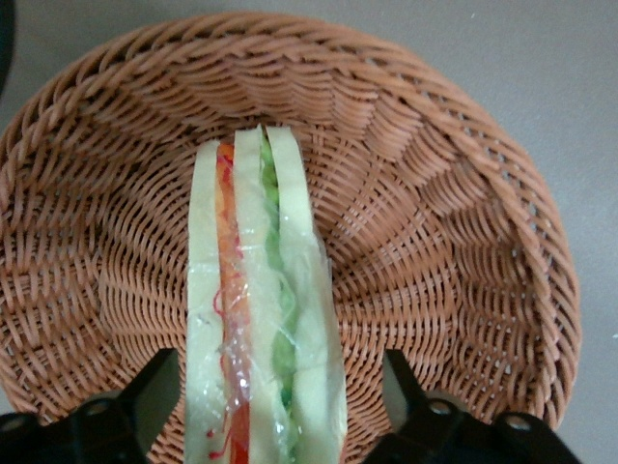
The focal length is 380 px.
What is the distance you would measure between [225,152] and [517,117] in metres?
0.143

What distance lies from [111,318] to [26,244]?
0.221 feet

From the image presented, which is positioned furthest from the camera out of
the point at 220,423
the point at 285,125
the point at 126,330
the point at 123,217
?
the point at 126,330

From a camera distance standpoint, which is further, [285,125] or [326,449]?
[285,125]

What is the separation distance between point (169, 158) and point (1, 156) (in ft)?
0.234

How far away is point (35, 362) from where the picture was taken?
0.695 ft

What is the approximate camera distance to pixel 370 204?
191mm

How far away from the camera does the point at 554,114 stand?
0.182m

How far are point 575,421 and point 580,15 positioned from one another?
0.228m

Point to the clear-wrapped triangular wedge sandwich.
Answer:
(262, 320)

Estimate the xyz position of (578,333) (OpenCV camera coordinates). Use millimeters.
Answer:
(111, 40, 155)

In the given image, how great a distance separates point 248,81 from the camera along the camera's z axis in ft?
0.523

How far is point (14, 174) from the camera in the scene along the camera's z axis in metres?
0.168

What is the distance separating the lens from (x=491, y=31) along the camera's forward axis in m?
0.175

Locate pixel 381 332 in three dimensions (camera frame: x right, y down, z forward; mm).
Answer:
(39, 53, 210)

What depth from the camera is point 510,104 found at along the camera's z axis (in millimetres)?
184

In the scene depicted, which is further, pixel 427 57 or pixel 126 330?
pixel 126 330

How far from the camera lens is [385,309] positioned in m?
0.206
